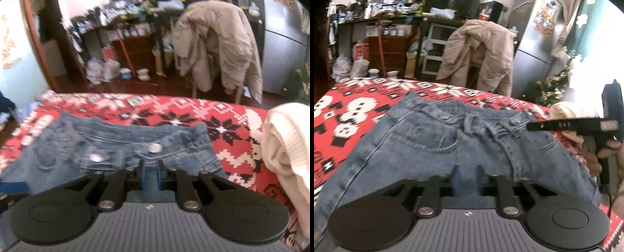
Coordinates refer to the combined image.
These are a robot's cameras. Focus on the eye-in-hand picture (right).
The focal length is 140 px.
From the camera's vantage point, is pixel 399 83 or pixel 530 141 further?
pixel 399 83

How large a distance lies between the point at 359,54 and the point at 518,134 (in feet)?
6.129

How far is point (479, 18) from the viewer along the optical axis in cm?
112.1

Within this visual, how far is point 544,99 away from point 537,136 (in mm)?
1293

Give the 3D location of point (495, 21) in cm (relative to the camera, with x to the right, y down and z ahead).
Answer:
(34.1, -148.9, 143.1)

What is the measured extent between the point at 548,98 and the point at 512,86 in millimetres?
443

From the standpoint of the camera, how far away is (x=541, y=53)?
50.70 inches

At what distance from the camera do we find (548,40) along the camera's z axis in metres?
1.169

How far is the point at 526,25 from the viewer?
105.8cm

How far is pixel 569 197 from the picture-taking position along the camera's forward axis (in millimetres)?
61

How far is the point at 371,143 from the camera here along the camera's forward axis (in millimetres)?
167

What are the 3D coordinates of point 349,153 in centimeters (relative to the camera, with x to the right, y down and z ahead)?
(-17.5, 2.7, 15.6)

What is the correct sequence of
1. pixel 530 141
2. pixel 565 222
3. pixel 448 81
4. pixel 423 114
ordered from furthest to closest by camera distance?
pixel 448 81 > pixel 530 141 > pixel 423 114 > pixel 565 222

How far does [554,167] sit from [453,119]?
0.721ft

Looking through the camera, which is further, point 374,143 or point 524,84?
point 524,84

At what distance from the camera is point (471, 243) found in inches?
1.63

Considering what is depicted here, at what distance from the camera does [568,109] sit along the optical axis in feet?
1.150
